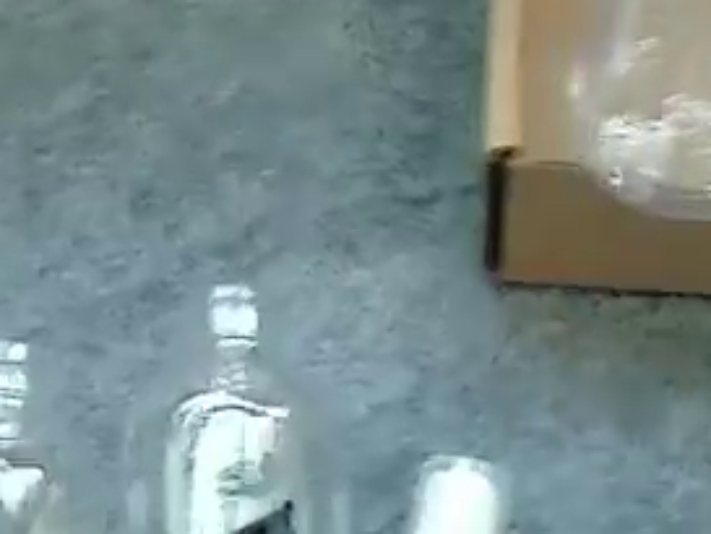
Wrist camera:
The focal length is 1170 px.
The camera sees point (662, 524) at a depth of 21.6 cm.
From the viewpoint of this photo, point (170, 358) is 24.4 cm away.
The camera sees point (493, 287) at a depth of 24.7 cm.
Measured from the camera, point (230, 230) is 26.1 cm away.
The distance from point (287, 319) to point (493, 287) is 4.4 cm.
